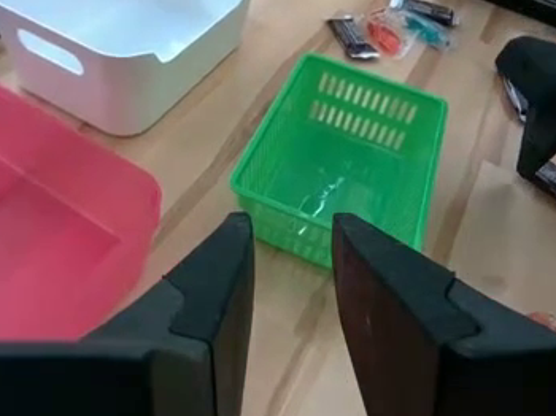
Distance the end effector must still advance to come level with the basket @ (343, 148)? -> 283 millimeters
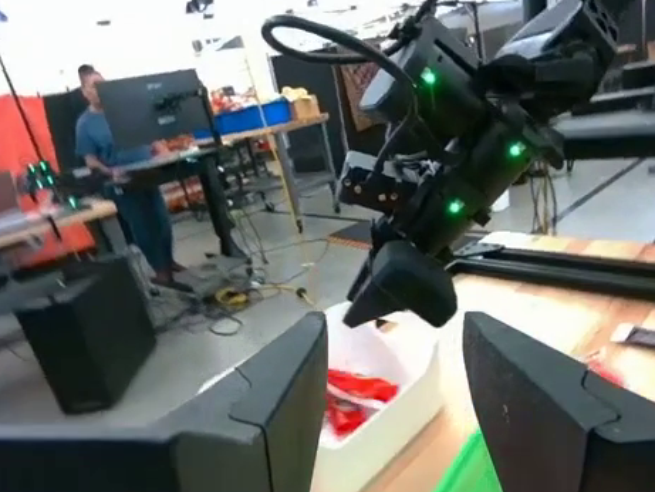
Distance the end effector must still advance to come level with the green basket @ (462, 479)? -> 132 millimeters
